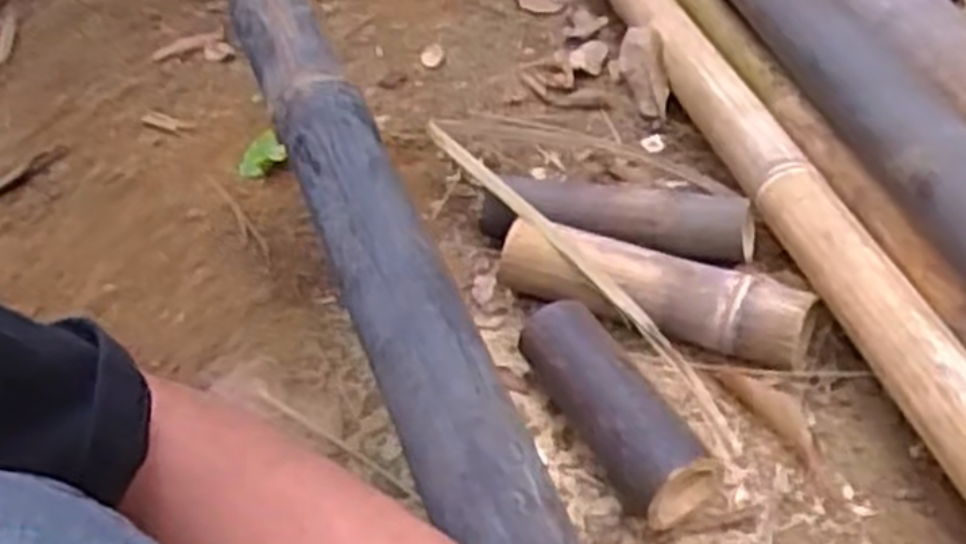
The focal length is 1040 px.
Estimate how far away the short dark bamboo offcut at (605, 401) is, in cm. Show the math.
Edge pixels: (545, 304), (687, 517)
True size ~ 18.4 cm
Size in the image = sqrt((687 - 545)**2 + (517 - 304)**2) = 256 px
Depth = focal length * true size / size in the image = 1040 * 18.4 / 256 = 74.8 cm
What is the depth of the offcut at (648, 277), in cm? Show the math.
Edge pixels: (501, 252), (813, 333)
True size ~ 25.8 cm
Size in the image = sqrt((813 - 501)**2 + (333 - 252)**2) = 322 px
Depth = focal length * true size / size in the image = 1040 * 25.8 / 322 = 83.3 cm
